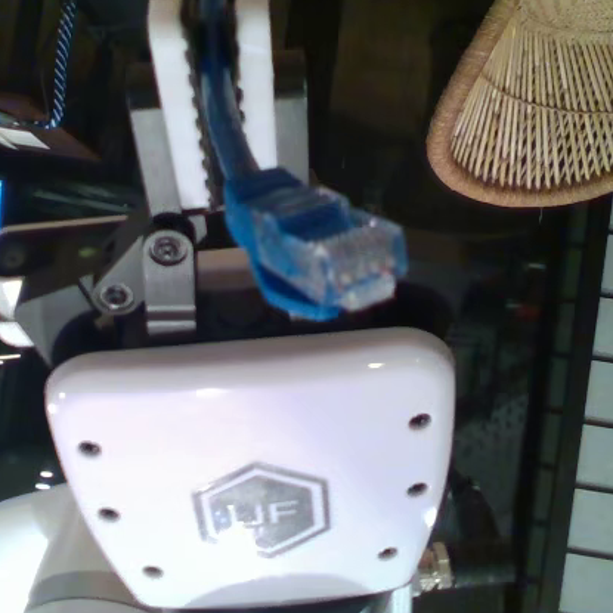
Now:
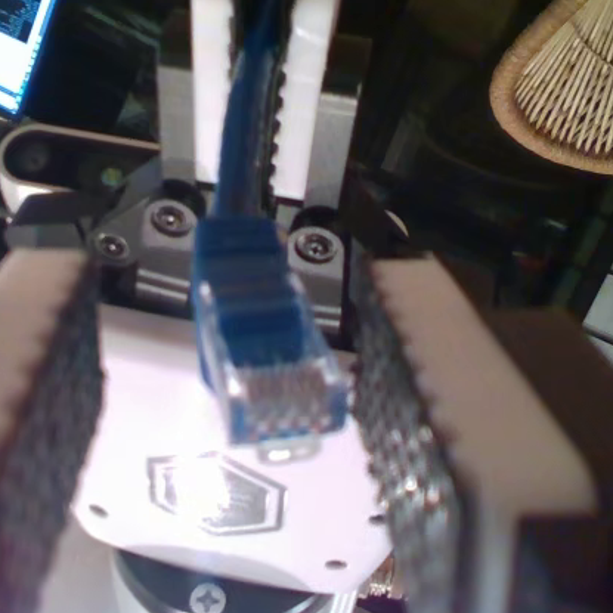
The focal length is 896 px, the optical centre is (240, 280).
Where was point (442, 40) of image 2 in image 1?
[373, 127]
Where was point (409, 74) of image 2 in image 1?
[352, 166]
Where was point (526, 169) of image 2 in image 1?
[489, 222]
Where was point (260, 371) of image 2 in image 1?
moved
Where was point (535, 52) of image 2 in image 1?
[459, 112]
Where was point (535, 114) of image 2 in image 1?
[478, 168]
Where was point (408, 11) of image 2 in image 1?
[333, 110]
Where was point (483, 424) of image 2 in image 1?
moved
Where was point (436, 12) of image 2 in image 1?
[359, 104]
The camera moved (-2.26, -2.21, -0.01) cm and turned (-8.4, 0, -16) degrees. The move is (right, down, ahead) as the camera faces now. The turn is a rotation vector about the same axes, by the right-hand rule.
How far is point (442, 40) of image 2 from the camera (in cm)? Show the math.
In image 1: (373, 127)
Lens distortion: small
With the camera's turn undone = (373, 127) rotated by (8.4, 0, 16) degrees = (434, 34)
Disparity in x = 434 - 442 = -8 px, too small to triangulate
Depth ≈ 260.7 cm
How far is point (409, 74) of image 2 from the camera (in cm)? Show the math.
In image 1: (352, 166)
Lens distortion: small
With the camera's turn undone = (352, 166) rotated by (8.4, 0, 16) degrees = (401, 68)
Disparity in x = 401 - 409 = -8 px, too small to triangulate
Depth ≈ 264.0 cm
